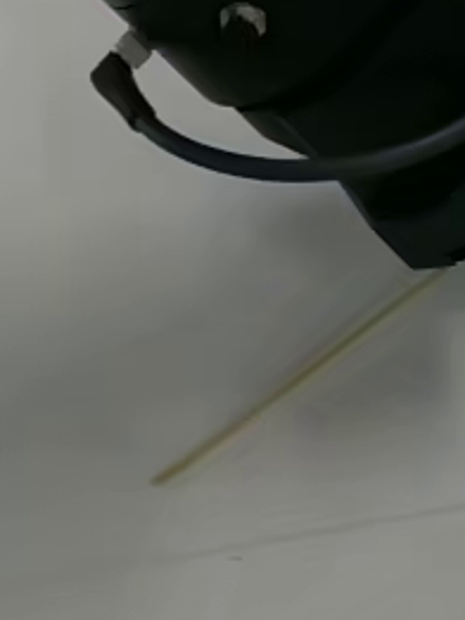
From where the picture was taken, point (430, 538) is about 12 inches away.
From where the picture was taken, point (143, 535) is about 13 inches away.
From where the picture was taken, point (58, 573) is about 13 inches away.
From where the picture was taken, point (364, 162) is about 10 inches away.
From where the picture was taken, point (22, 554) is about 13 inches away.
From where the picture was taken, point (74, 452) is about 14 inches away.
